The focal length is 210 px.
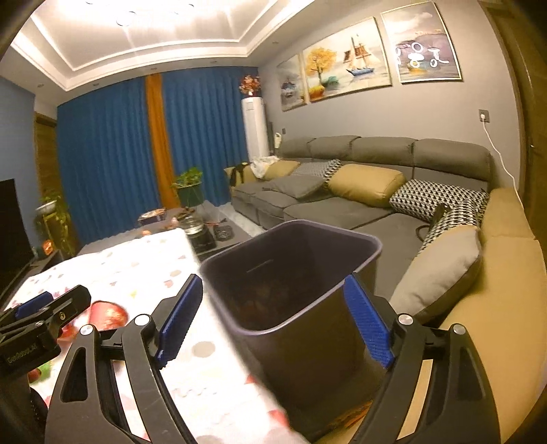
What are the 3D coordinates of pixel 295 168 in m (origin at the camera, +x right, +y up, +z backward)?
(0.274, 0.639, -2.397)

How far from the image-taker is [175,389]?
6.67 inches

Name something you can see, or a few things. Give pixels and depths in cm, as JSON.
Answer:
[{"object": "bin", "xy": [294, 283], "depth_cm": 45.9}]

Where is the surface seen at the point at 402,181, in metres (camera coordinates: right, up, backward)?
(0.956, 0.306, -1.321)

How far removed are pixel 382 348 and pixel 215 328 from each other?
26.5 cm

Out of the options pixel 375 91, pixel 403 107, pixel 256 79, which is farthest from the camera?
pixel 256 79

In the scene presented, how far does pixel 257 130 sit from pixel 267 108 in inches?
21.44

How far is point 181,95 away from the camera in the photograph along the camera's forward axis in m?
2.720

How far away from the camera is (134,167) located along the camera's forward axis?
2678 mm

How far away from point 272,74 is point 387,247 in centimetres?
327.0

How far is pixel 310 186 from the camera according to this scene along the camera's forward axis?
182.9 cm

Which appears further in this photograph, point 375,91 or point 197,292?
point 375,91

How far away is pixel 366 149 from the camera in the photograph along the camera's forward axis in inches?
66.36

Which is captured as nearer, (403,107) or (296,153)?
(403,107)

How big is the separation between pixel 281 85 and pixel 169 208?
261.6cm

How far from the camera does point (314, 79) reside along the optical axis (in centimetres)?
215.4

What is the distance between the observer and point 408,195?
1.149 meters

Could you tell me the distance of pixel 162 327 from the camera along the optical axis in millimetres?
67
